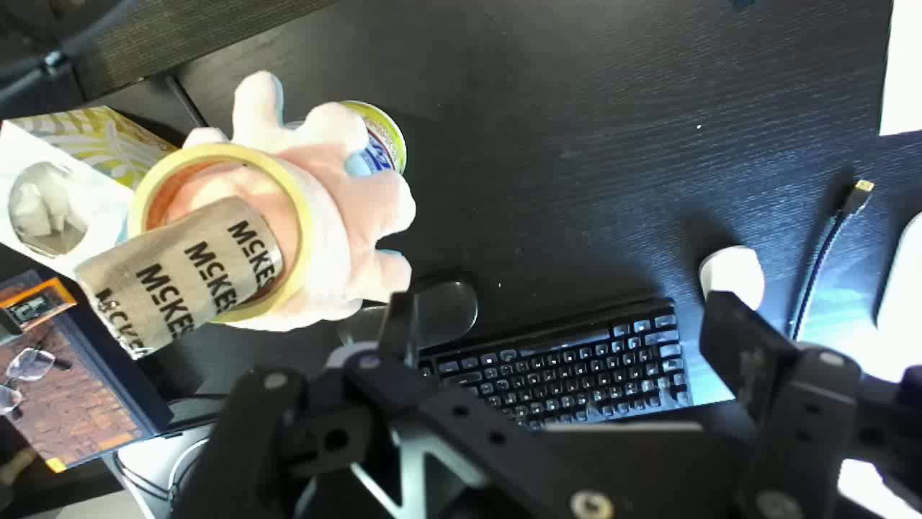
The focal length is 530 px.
Q1. Could a parallel gripper set to 0.02 m close around the brown wrap roll at (x=193, y=267)?
A1. No.

Q2. What's the range from the camera to the brown wrap roll at (x=193, y=267)?
A2. From where the picture was taken, the brown wrap roll at (x=193, y=267) is about 0.240 m away.

